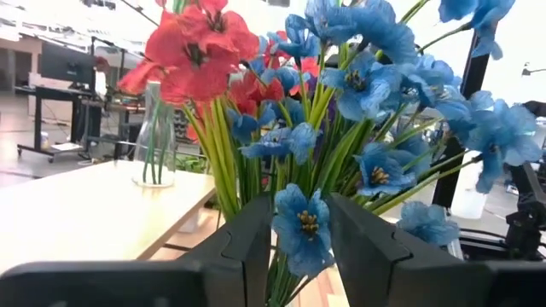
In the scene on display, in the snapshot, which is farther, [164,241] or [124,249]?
[164,241]

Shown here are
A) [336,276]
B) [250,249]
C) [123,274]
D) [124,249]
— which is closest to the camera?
[123,274]

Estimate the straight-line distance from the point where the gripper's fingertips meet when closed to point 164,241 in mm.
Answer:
186

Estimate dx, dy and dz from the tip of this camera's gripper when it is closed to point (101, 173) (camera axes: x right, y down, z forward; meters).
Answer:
(-0.252, 0.006, 0.274)

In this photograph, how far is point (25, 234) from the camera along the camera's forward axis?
0.21m

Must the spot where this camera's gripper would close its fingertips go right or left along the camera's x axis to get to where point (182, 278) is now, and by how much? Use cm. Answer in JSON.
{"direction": "left", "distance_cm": 2.2}

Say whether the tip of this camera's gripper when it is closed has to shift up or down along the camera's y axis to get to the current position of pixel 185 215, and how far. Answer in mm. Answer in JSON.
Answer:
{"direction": "down", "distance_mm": 46}

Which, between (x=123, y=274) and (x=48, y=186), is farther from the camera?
(x=48, y=186)

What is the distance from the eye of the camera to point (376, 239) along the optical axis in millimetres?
68

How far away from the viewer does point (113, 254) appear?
0.671 ft

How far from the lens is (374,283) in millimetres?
67

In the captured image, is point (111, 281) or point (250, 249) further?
point (250, 249)

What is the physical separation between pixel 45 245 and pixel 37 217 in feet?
0.18

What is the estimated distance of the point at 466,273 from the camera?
0.04 meters

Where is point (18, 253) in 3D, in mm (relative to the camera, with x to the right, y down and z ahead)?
(-175, 67, 187)

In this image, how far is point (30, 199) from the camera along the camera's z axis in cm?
26.8

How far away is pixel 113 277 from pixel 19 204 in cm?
31.2

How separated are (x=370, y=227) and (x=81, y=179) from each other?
38.1 centimetres

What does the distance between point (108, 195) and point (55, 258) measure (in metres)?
0.13

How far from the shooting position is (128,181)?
37.3 cm

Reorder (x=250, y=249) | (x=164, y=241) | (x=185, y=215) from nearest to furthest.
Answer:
(x=250, y=249) → (x=164, y=241) → (x=185, y=215)

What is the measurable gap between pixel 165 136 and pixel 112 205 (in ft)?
0.43

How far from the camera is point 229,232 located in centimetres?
7.1

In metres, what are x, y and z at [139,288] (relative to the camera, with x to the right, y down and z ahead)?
(-0.018, 0.017, 0.035)

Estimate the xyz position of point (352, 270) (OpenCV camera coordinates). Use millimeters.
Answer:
(22, 33, 80)

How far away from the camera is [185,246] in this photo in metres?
0.51

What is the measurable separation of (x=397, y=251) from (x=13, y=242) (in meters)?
0.26
